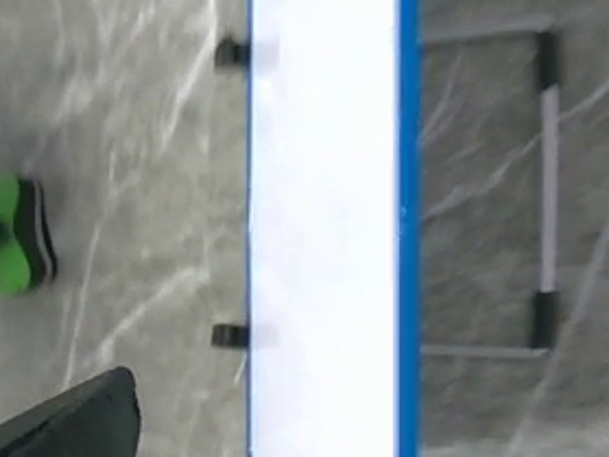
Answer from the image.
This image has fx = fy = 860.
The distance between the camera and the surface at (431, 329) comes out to 410 mm.
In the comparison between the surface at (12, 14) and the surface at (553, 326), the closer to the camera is the surface at (553, 326).
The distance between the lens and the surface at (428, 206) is 414 mm.
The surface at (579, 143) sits 375 mm from the camera.
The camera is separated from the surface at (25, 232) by 550 mm.
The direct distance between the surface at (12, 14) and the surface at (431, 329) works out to 363 mm.
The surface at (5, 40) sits 595 mm from the camera.
